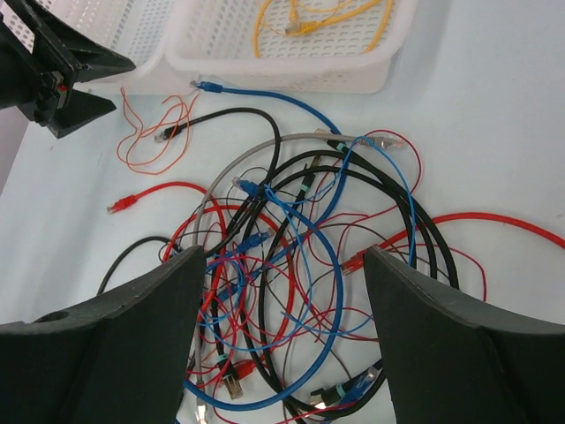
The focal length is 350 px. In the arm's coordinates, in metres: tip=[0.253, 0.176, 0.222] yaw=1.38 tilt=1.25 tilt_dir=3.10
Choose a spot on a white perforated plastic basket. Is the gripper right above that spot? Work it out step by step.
White perforated plastic basket: pixel (210, 43)
Where the gripper would land: (378, 295)
Offset right in the picture ≈ -0.159 m
Offset up in the picture ≈ 0.300 m
Picture right, in the arm's axes = (cos(yaw), sin(yaw)) = (cos(1.38), sin(1.38)) = (0.190, 0.982)
Picture up, in the arm's axes = (-sin(yaw), cos(yaw)) = (-0.982, 0.190)
Move = offset right × picture right + offset up × picture up = -0.159 × (0.190, 0.982) + 0.300 × (-0.982, 0.190) = (-0.325, -0.099) m
Target = tip + move = (0.253, 0.176) + (-0.325, -0.099) = (-0.072, 0.077) m
Length of the move = √((-0.325)² + (-0.099)²) = 0.340 m
Lined up (within 0.02 m)? 0.340 ≥ 0.02, so no
